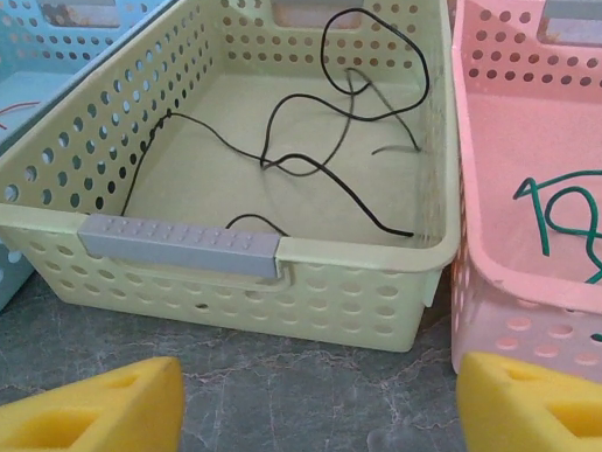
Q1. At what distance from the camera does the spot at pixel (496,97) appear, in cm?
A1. Roughly 37.6 centimetres from the viewpoint.

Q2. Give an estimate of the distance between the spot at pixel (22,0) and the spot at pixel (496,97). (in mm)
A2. It comes to 434 millimetres.

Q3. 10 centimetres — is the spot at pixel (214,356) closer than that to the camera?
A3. No

